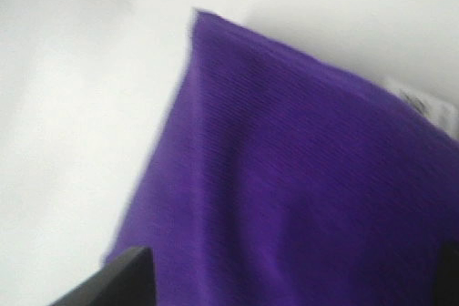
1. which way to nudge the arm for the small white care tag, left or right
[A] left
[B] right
B
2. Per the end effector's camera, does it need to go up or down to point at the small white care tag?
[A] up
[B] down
A
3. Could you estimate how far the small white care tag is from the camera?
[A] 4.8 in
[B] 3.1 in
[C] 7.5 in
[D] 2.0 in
C
